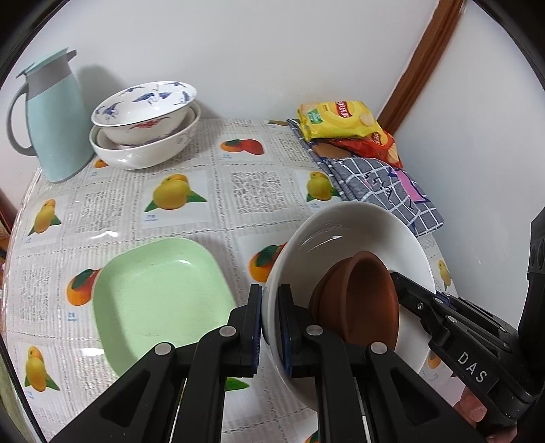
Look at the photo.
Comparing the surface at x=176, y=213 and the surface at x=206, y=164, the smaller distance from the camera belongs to the surface at x=176, y=213.
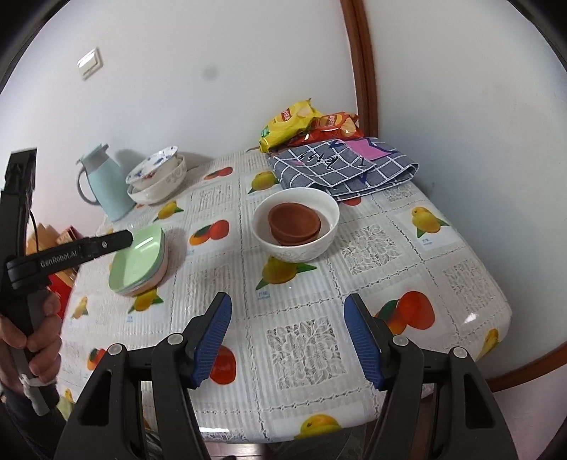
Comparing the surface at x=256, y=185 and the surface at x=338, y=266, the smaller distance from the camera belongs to the surface at x=338, y=266.
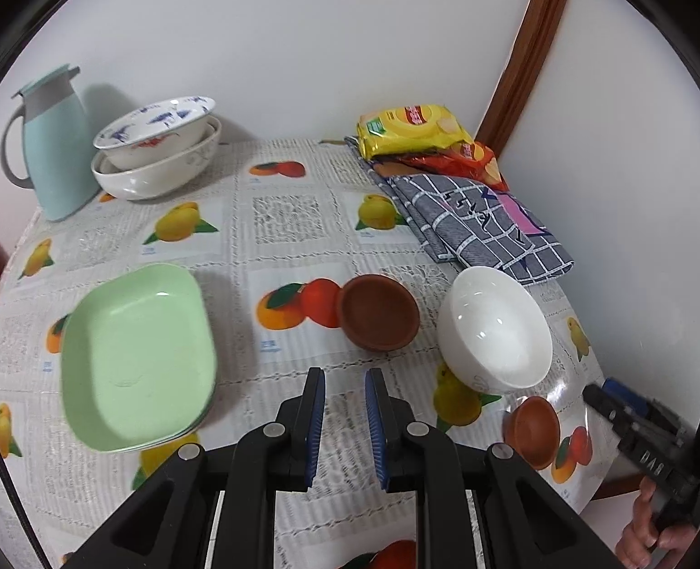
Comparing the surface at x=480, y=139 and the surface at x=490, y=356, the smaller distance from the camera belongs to the surface at x=490, y=356.
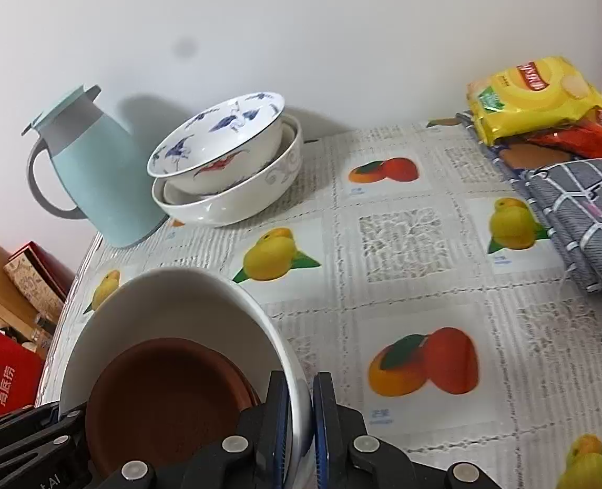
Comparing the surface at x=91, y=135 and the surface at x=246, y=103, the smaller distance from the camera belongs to the surface at x=91, y=135.
